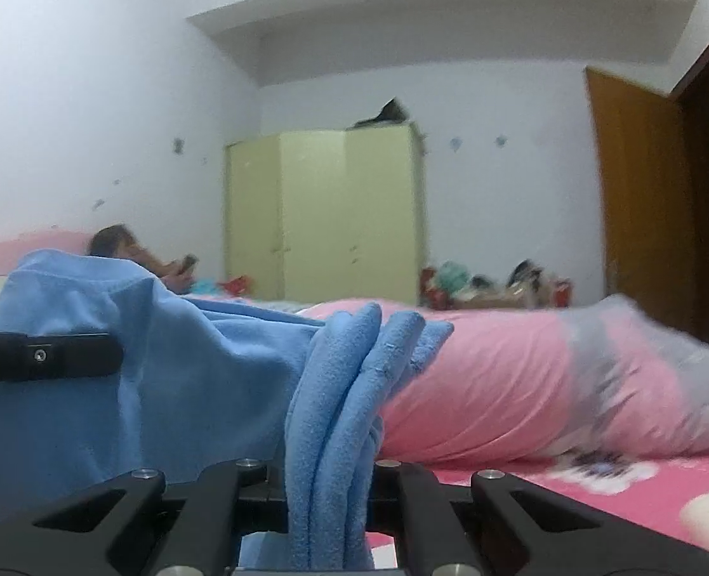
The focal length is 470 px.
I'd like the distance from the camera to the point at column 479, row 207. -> 94.1 inches
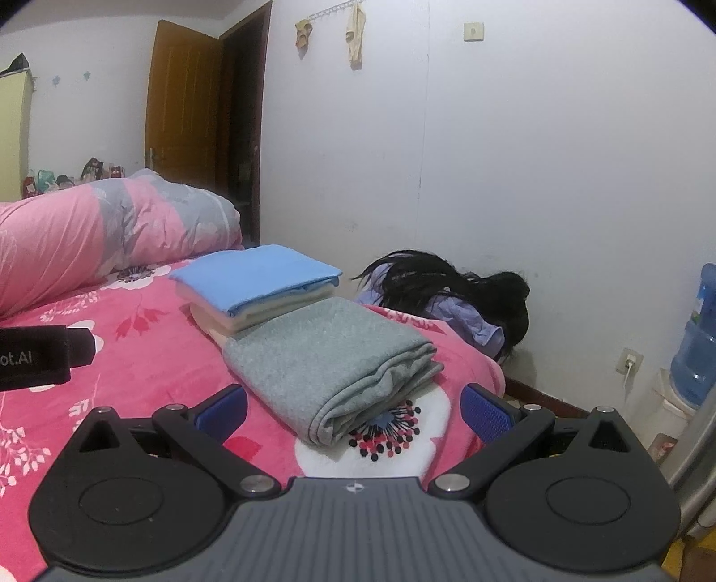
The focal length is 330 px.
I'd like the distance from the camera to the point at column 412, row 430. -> 15.3 inches
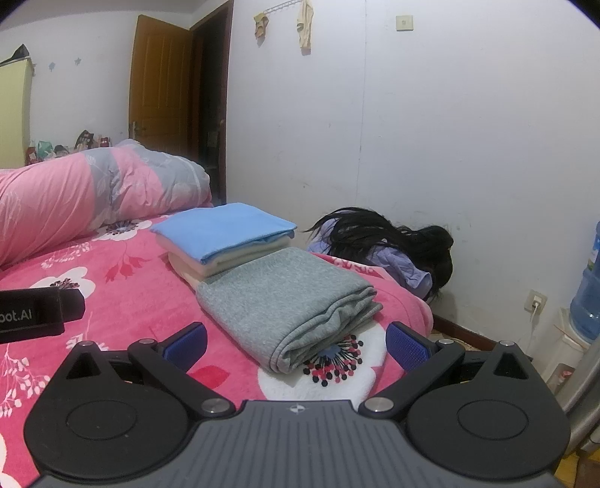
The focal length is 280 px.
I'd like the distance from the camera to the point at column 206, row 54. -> 81.5 inches
